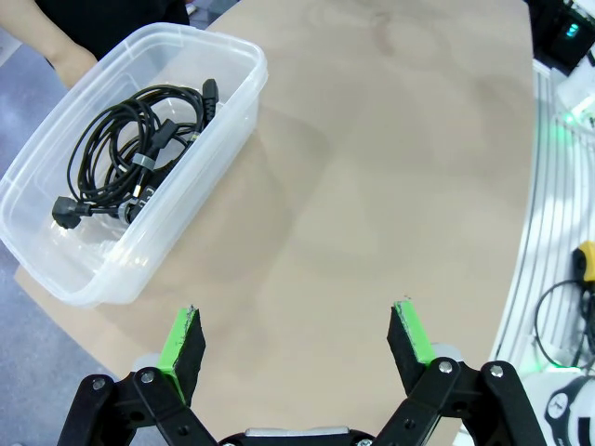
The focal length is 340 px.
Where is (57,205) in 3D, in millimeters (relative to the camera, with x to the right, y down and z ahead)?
(-273, -26, 315)

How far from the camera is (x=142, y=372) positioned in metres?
0.091

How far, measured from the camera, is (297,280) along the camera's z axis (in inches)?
14.26

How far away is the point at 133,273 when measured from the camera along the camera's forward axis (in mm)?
305

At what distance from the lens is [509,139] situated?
0.445 m

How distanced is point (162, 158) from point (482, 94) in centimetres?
50.9

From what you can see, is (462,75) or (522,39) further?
(522,39)

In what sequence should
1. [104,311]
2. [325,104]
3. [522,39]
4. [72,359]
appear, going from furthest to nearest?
1. [72,359]
2. [522,39]
3. [325,104]
4. [104,311]

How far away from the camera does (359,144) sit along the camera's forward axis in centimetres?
42.7

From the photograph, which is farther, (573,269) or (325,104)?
(573,269)

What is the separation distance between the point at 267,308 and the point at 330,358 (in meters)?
0.086

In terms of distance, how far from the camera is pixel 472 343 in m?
0.339

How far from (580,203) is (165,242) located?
2.731ft

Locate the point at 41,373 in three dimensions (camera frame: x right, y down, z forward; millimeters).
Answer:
(-1136, 644, 1084)

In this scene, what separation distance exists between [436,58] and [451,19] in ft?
0.552

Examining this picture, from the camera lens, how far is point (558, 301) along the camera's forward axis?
497 millimetres

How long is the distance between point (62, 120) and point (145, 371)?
1.210ft

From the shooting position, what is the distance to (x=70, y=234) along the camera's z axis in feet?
1.190

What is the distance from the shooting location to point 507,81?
19.55 inches

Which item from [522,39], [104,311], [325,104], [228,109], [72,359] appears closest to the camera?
[228,109]

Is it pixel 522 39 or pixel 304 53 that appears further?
pixel 522 39

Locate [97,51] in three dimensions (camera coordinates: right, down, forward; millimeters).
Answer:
(-433, -384, 568)

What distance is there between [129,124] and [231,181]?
0.180 metres
